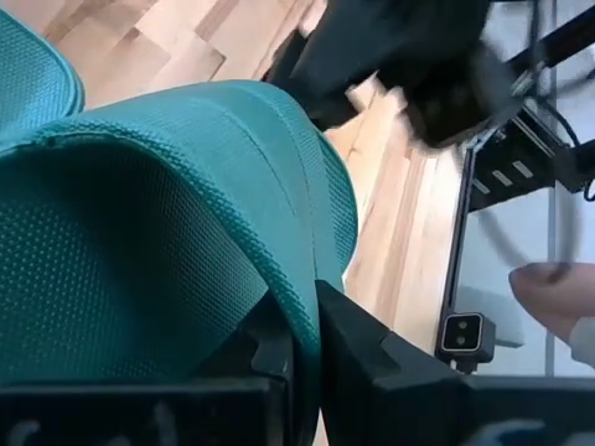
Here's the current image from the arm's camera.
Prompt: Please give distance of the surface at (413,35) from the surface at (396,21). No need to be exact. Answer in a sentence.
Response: The vector from the surface at (413,35) to the surface at (396,21) has a length of 0.01 m.

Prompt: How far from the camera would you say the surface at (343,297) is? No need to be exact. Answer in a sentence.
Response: As far as I can tell, the surface at (343,297) is 0.09 m from the camera.

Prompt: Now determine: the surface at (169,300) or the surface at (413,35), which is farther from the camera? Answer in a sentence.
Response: As for the surface at (169,300) and the surface at (413,35), the farther away is the surface at (413,35).

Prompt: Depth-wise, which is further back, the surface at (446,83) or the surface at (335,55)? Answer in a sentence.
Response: Of the surface at (446,83) and the surface at (335,55), the one farther from the camera is the surface at (446,83).

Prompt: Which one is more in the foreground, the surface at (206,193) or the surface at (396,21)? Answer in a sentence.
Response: Of the two, the surface at (206,193) and the surface at (396,21), the one nearest the camera is the surface at (206,193).

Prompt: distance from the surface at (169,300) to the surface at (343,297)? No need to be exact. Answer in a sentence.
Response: As the crow flies, the surface at (169,300) to the surface at (343,297) is 0.07 m.

